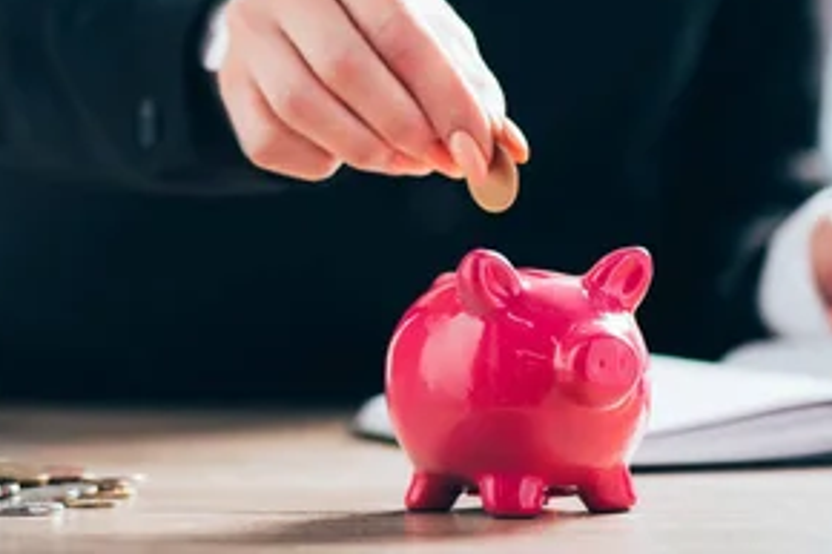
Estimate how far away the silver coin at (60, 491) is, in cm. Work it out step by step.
Edges: (18, 489), (102, 491)
Actual span ≈ 3.0 cm
Apparent span = √((102 − 18)² + (491 − 489)²) = 84 px
Focal length ≈ 4410 px
Depth = focal length × actual span / apparent span = 4410 × 3.0 / 84 = 157.5 cm
